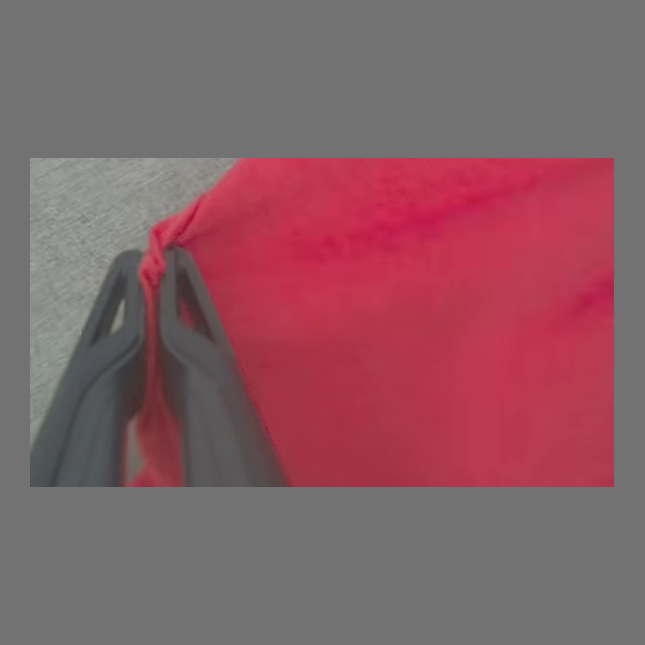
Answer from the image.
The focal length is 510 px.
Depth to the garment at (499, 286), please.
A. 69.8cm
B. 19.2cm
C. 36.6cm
B
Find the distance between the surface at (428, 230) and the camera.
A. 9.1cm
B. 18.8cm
B
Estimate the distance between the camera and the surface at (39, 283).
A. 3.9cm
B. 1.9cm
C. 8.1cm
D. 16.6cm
D
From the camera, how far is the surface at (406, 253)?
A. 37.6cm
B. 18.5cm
B
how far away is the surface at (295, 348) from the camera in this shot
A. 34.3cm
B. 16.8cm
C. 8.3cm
B
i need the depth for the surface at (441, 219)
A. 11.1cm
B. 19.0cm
B
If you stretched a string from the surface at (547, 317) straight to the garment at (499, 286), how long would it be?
1.8cm
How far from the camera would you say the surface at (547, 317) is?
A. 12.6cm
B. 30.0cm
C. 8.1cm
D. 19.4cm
D
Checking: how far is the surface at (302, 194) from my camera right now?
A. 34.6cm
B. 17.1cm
B
